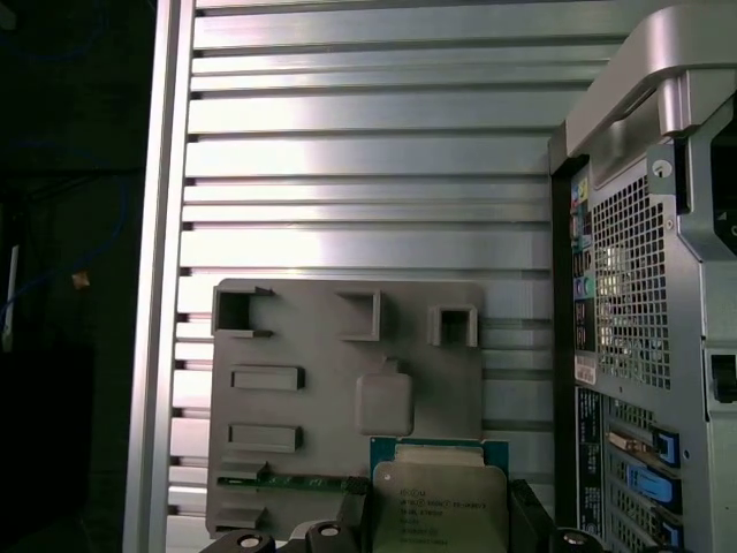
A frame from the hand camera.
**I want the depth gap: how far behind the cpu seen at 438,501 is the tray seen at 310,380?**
24.7cm farther.

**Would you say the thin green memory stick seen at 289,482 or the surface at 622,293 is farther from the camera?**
I think the thin green memory stick seen at 289,482.

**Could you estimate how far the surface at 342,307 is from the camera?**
I'd say 37.1cm.

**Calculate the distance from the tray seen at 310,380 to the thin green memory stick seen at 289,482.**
Roughly 7.8cm.

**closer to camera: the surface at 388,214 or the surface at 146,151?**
the surface at 388,214

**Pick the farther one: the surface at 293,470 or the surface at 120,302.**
The surface at 120,302.

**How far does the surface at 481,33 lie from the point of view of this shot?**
Looks like 38.6cm.

